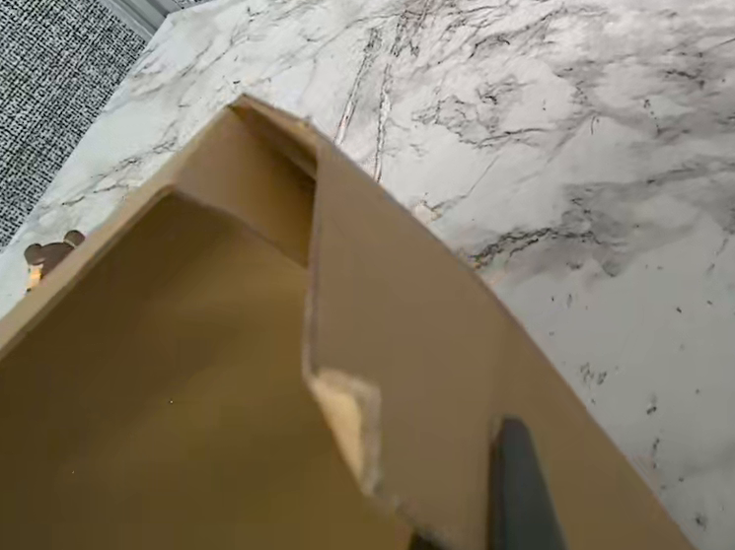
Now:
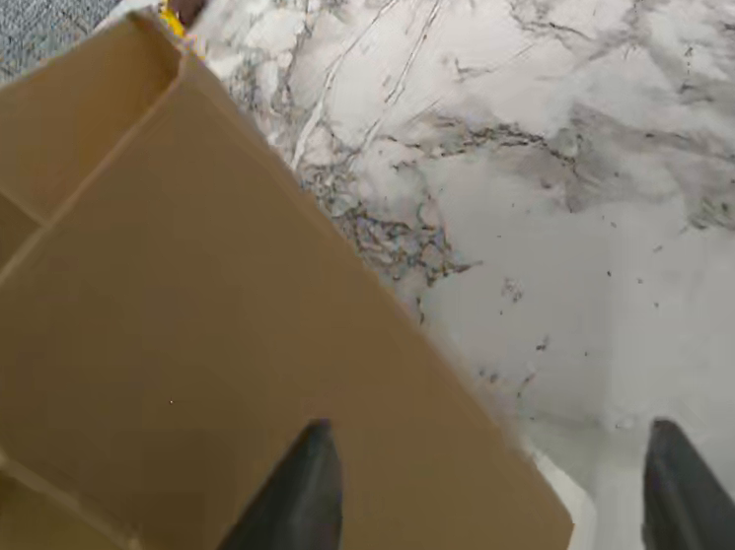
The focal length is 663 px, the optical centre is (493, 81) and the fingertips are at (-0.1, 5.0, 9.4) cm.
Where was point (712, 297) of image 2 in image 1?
out of view
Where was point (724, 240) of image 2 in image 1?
out of view
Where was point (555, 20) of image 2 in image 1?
[509, 128]
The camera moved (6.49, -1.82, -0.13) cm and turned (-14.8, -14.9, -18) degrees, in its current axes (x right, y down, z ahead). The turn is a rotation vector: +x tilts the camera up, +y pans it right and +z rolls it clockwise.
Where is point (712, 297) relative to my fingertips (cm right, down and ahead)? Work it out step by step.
Same point in image 1: out of view, so can't triangulate
Depth ≈ 19.8 cm
Right of the camera ≈ 6.6 cm
Down from the camera ≈ 6.0 cm
Offset = (right, down, depth) − fingertips = (6.6, 6.0, 19.8) − (-0.1, 5.0, 9.4) = (6.7, 1.0, 10.4) cm
Would the fingertips close on that exact spot? no
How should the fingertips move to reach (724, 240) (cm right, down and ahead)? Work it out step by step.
Same point in image 1: out of view, so can't triangulate
Depth ≈ 20.6 cm
Right of the camera ≈ 7.2 cm
Down from the camera ≈ 4.6 cm
Offset = (right, down, depth) − fingertips = (7.2, 4.6, 20.6) − (-0.1, 5.0, 9.4) = (7.3, -0.4, 11.2) cm
Would the fingertips close on that exact spot? no
